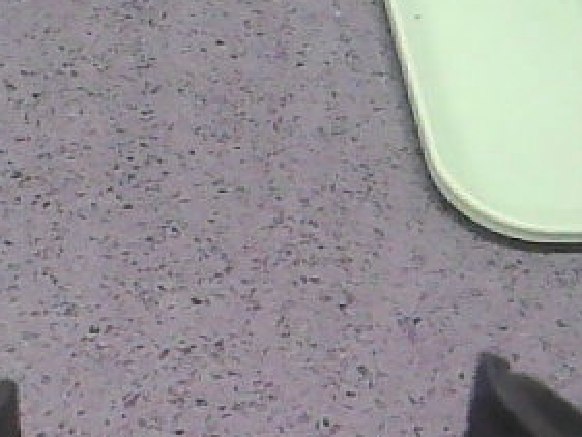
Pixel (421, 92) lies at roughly 35.6 centimeters from the camera.
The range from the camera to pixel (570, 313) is 32.3 centimeters.
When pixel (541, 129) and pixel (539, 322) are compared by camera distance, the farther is pixel (541, 129).
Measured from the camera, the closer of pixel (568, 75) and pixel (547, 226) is pixel (547, 226).
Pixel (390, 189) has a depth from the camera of 34.5 centimeters.
